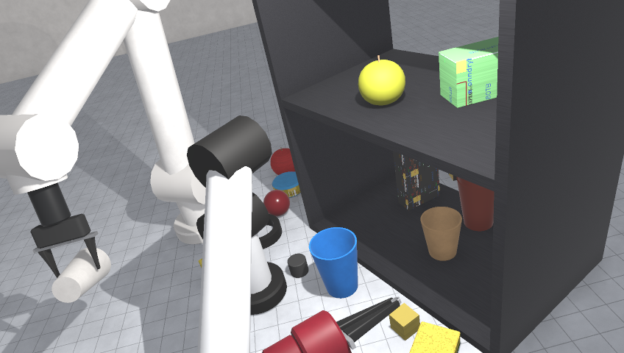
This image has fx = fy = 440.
Of the cup at (x=338, y=268) and the ball at (x=277, y=202), which is a longer way from the camera? Answer: The ball
Report the depth value at the cylinder at (x=298, y=265). Measure in metres. Answer: About 0.890 m
Where along the depth axis is the surface at (x=42, y=287), counting from the camera? Measure in metres. Answer: About 1.050 m
Can you tell me which is farther away, the surface at (x=312, y=343) or the surface at (x=113, y=79)? Answer: The surface at (x=113, y=79)
which of the surface at (x=483, y=51) and the surface at (x=352, y=211) does the camera see from farther away Answer: The surface at (x=352, y=211)
What's the distance to the surface at (x=90, y=146) from the camera position? Measure in metres. Answer: About 1.750 m
how far between the cylinder at (x=298, y=265) and the cup at (x=338, y=268)
Measure in metres. Answer: About 0.129 m
At what distance from the camera does the surface at (x=121, y=160) appear? Measure in metres. Answer: About 1.578 m
